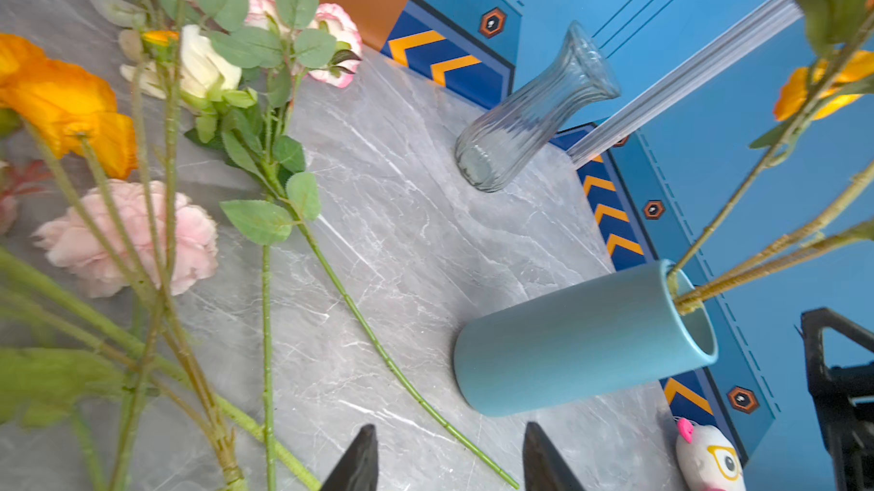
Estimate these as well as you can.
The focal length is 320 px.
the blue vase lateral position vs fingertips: 100 mm to the right.
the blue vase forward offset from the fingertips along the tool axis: 132 mm.
